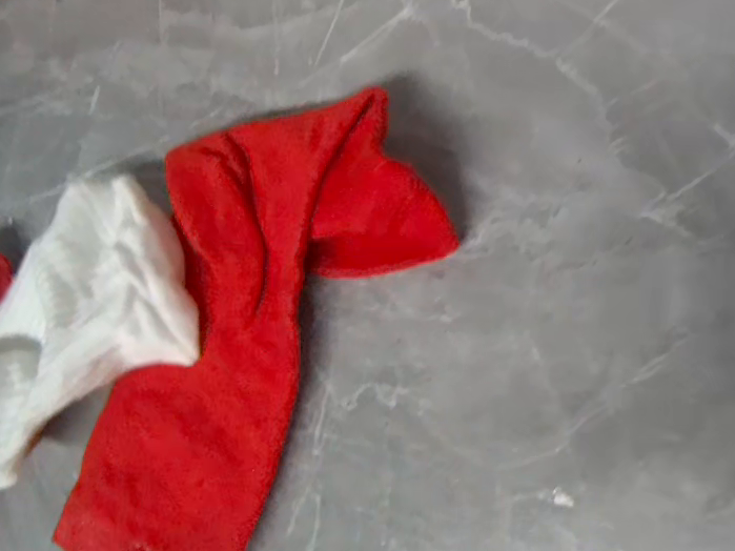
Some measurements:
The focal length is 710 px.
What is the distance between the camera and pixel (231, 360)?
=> 25.3 centimeters.
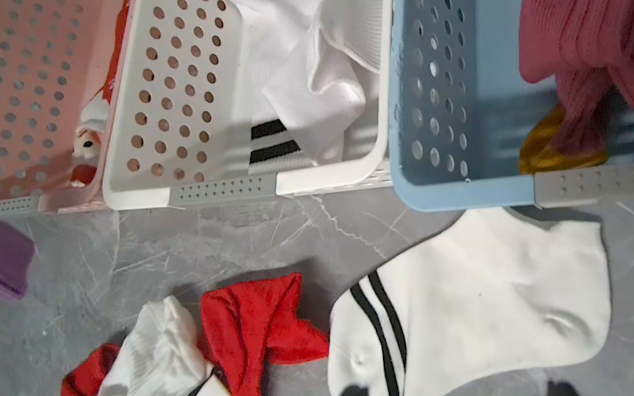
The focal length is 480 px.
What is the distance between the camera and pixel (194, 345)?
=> 38.1 centimeters.
